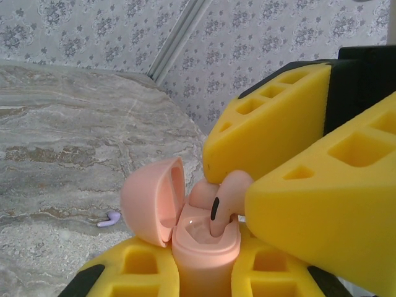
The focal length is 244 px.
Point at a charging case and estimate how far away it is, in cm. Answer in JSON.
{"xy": [201, 247], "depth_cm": 6.4}
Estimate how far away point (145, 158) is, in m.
0.47
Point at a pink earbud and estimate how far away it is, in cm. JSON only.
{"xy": [226, 198], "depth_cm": 7.8}
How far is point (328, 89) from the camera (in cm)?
10.1
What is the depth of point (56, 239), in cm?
27.2
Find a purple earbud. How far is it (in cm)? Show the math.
Pixel: (111, 218)
Edge pixels: (102, 227), (117, 212)
Size in the image = √((117 − 102)² + (227 − 212)²) = 21 px
Actual size ≈ 2.7 cm
Distance from the camera = focal length × actual size / size in the image = 244 × 2.7 / 21 = 31.4 cm
